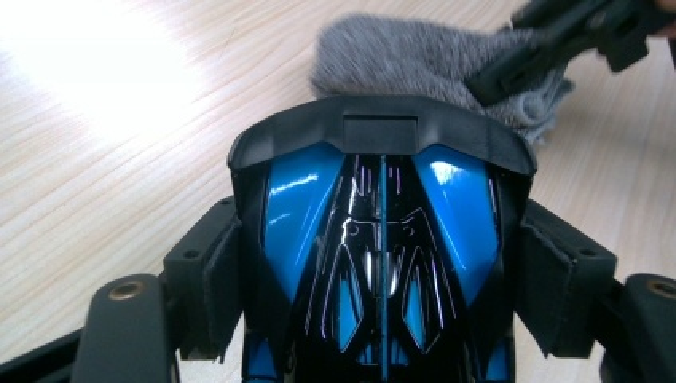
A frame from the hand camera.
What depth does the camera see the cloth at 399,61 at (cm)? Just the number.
21.7
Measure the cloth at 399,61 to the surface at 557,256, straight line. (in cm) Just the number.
17.8
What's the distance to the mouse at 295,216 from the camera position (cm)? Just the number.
7.6
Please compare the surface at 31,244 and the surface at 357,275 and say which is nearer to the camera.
surface at 357,275
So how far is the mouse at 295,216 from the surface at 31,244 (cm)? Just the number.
17.1
